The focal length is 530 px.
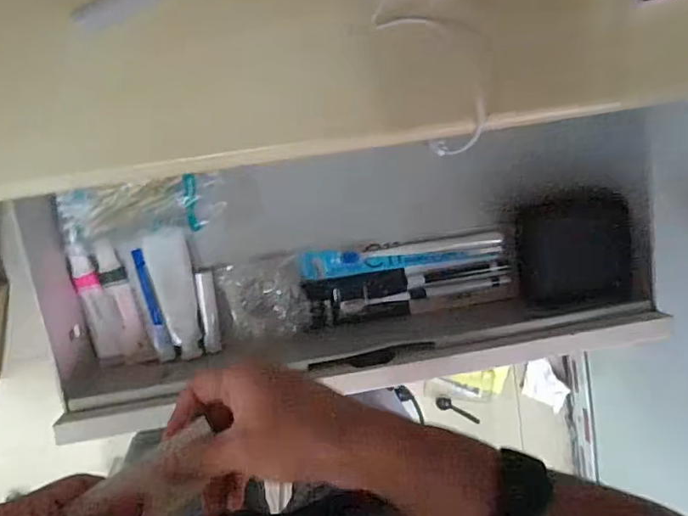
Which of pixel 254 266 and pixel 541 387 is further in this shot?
pixel 541 387

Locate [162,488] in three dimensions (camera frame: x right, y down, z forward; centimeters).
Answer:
(-10.9, 13.9, 31.6)

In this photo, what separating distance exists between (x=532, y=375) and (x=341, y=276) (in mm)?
823

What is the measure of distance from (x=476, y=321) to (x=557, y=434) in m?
0.865

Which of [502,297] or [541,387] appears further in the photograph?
[541,387]

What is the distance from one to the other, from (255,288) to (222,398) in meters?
0.218

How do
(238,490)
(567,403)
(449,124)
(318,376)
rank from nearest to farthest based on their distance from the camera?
(238,490) < (449,124) < (318,376) < (567,403)

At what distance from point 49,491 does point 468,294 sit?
1.343 ft

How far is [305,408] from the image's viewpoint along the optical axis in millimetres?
304

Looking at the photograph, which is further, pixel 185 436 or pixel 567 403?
pixel 567 403

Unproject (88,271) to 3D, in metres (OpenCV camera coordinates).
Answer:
(-0.249, 0.013, 0.514)

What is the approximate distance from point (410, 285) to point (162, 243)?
258 mm

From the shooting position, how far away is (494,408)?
4.025 feet

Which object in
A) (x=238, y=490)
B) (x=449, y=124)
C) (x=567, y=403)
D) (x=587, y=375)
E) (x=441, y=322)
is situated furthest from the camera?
(x=567, y=403)

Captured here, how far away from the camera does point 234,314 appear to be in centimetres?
53.1

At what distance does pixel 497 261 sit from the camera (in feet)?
1.834

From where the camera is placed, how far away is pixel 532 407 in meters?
1.234

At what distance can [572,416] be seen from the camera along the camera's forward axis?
1.244 metres

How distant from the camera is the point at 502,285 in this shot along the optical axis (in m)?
0.561

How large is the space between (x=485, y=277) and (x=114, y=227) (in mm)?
380

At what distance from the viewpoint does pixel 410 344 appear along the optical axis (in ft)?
1.638

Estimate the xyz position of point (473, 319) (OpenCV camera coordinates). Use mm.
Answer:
(138, 65, 557)

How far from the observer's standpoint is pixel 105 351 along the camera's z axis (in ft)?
1.756
